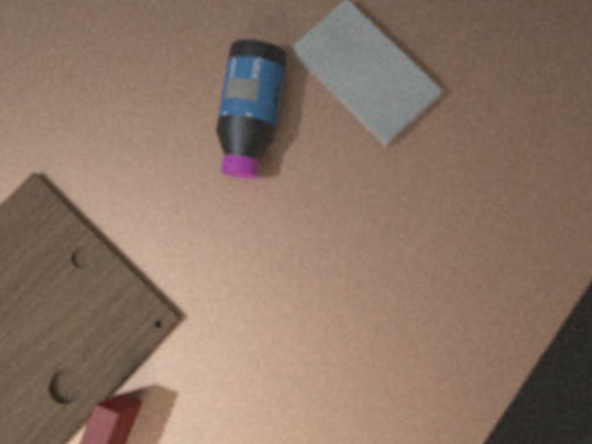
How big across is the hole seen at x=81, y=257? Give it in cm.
2
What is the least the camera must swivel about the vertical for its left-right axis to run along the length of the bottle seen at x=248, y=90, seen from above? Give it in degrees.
82
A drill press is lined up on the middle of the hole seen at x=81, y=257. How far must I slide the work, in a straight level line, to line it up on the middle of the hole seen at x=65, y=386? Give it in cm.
10
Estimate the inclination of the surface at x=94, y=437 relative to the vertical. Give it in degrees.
90
